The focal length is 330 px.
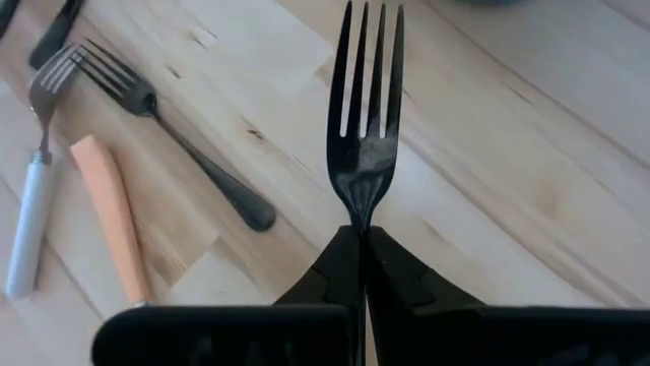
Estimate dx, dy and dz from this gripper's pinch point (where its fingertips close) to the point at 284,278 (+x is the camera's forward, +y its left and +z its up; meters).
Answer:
(0.076, 0.036, -0.034)

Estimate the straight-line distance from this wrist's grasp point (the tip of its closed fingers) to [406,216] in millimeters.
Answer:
76

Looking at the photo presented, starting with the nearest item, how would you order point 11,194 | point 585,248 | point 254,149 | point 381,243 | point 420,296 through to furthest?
point 420,296
point 381,243
point 585,248
point 254,149
point 11,194

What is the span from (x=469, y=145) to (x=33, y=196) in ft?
0.913

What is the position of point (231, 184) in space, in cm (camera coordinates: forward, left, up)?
(20.1, 6.0, 0.0)

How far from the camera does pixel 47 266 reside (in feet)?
0.704

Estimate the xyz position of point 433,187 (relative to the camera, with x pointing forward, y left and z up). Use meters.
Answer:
(0.179, -0.055, -0.002)

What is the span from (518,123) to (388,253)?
0.446 feet

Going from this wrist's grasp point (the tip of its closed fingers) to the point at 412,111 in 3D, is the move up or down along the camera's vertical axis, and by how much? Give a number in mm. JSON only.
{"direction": "up", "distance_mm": 60}

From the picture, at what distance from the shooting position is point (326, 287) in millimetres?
66

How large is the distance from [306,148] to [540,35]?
0.147 m

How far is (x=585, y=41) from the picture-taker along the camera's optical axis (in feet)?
0.583

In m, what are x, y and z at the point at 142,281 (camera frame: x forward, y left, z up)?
(0.196, 0.112, -0.058)

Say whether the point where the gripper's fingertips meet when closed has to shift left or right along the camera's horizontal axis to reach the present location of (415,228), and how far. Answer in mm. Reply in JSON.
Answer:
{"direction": "right", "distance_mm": 35}

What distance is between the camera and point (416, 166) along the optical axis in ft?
0.599

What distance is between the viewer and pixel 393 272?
0.239 ft

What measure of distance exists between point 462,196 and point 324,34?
13.0cm

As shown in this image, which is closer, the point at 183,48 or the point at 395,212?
the point at 395,212

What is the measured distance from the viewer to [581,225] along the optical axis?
162 mm

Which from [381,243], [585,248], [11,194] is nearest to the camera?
[381,243]

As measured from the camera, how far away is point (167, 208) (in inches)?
8.12

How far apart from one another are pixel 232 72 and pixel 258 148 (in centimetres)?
5.7

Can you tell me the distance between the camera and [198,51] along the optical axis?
22.3cm

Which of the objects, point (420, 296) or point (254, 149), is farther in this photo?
point (254, 149)

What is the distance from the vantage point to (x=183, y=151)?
21.1 cm

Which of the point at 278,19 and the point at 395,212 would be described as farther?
the point at 278,19

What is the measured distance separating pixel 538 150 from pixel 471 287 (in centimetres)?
7.9
